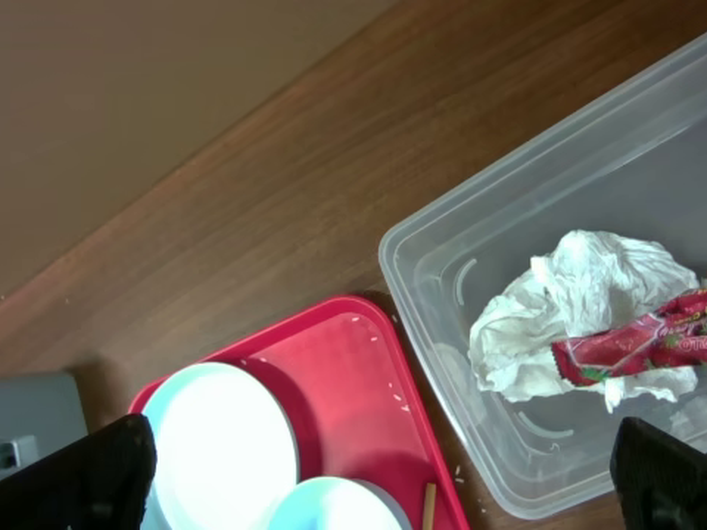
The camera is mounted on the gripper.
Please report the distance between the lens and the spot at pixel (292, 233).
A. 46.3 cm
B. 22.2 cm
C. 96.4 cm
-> A
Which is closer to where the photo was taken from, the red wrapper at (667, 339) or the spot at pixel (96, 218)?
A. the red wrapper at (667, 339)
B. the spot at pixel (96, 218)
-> A
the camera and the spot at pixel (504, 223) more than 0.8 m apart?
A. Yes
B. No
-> B
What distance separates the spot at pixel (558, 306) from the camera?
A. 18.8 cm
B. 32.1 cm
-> B
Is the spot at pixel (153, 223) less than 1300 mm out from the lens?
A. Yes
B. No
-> A
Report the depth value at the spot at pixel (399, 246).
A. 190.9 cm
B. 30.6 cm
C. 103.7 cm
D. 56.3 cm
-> B
